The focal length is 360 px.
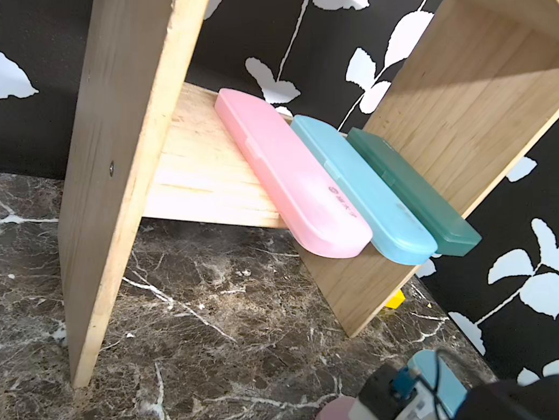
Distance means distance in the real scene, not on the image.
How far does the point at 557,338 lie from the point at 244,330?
0.624m

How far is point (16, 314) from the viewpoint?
0.337 meters

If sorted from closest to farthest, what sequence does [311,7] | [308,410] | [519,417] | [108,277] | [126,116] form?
[519,417] → [126,116] → [108,277] → [308,410] → [311,7]

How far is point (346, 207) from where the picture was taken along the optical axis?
11.76 inches

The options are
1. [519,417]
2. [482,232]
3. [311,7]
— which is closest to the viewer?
[519,417]

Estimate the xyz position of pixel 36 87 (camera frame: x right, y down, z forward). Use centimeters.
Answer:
(-30.7, -14.2, 45.7)

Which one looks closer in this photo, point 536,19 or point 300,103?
point 536,19

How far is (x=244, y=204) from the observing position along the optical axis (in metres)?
0.265

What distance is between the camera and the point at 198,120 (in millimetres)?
333

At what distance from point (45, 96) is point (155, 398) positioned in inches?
14.97

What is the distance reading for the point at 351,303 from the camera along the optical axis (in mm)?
547

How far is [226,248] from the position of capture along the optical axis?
567mm

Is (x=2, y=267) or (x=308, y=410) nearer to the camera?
(x=2, y=267)

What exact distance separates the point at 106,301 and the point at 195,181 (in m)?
0.107

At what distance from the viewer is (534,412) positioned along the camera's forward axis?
145mm

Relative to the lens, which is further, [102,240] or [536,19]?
[536,19]

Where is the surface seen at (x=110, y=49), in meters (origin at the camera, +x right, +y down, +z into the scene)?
(-0.117, -0.102, 0.253)

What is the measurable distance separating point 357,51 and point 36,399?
641mm

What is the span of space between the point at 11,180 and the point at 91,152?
257 millimetres

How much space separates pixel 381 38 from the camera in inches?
25.86

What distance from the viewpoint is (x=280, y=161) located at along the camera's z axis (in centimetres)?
30.6

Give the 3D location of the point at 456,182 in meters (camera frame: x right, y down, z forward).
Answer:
(0.213, -0.029, 0.447)

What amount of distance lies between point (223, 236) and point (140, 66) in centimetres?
40.3
